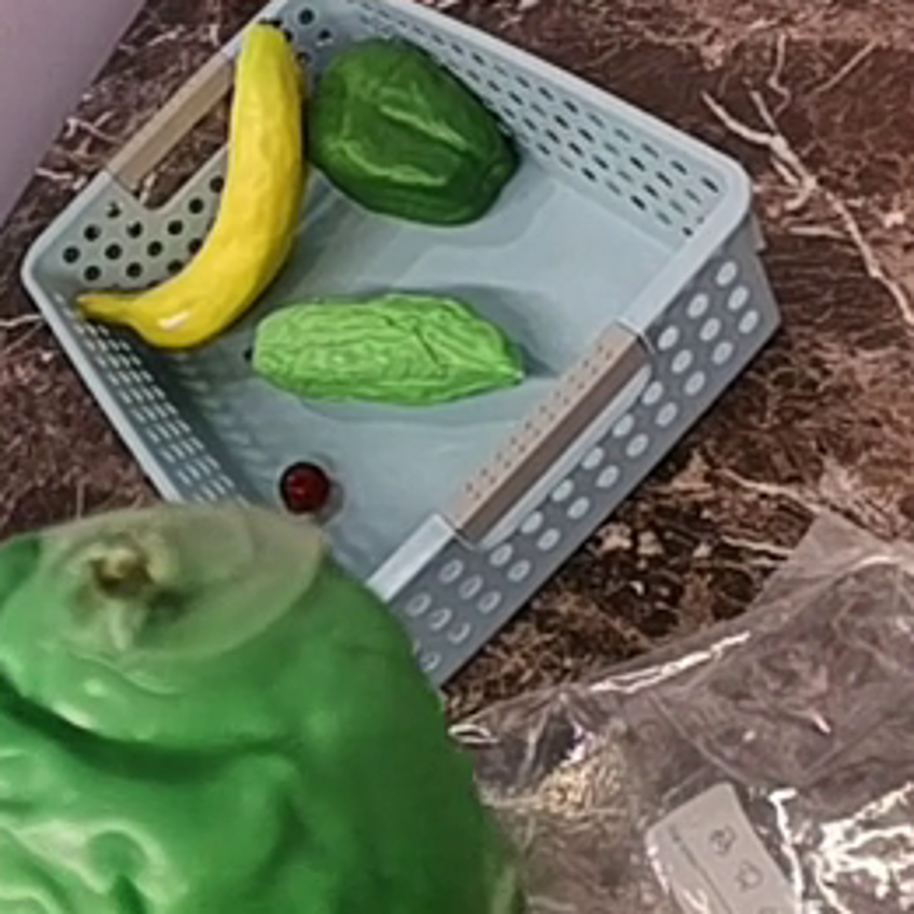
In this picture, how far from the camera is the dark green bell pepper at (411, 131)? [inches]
about 19.7 inches

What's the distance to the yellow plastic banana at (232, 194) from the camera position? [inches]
about 20.3 inches

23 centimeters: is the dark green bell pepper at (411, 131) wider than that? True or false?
false

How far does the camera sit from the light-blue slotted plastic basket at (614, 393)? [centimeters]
about 35.3 centimeters

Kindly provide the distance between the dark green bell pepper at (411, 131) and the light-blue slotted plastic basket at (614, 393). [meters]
about 0.190 meters

